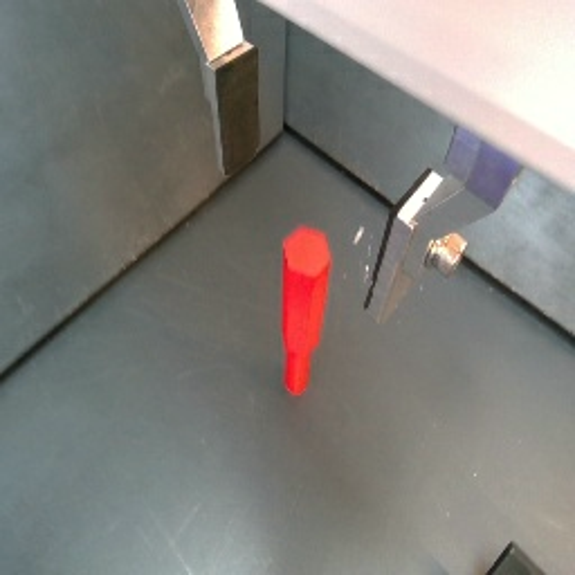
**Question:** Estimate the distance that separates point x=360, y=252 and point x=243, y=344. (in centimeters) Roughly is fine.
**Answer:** roughly 12 centimeters

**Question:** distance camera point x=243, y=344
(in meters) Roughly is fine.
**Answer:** roughly 0.25 meters

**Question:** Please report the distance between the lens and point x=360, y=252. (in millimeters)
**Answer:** roughly 295 millimeters

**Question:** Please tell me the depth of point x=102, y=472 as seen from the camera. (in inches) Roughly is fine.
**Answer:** roughly 8 inches

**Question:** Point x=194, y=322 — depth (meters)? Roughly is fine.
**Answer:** roughly 0.26 meters

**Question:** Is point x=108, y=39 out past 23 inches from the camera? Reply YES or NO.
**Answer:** NO

